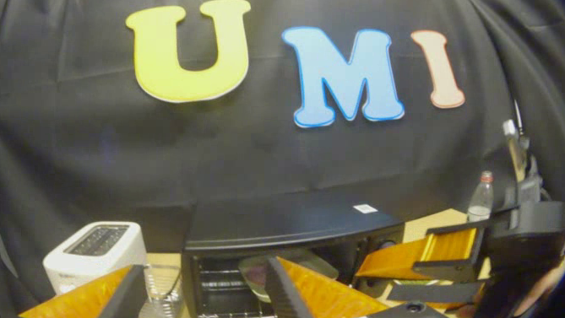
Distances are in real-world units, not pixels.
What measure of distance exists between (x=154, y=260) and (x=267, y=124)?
1.658 ft

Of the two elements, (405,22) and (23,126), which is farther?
(405,22)

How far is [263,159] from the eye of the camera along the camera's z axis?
2.258ft

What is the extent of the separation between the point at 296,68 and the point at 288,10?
0.723 feet

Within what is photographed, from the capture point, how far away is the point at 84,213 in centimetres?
57.8

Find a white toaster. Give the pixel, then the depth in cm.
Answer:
[91,253], 33.8 cm

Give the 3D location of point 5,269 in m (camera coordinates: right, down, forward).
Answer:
(-0.783, 0.425, 0.419)

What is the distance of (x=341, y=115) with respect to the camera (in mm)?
736

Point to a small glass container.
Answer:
(161,296)

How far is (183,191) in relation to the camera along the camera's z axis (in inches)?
25.32

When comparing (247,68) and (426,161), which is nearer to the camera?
(247,68)

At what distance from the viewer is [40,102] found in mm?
503

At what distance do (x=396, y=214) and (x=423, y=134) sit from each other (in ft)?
0.97

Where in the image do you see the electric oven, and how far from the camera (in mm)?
(290, 241), 371 mm

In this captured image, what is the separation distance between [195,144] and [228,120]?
109 millimetres

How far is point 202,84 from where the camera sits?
634 mm

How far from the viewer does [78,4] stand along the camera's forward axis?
52.2cm

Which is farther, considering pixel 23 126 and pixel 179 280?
pixel 23 126

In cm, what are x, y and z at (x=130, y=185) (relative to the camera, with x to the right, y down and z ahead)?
(-38.3, 8.2, 60.7)

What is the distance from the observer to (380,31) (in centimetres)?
77.6
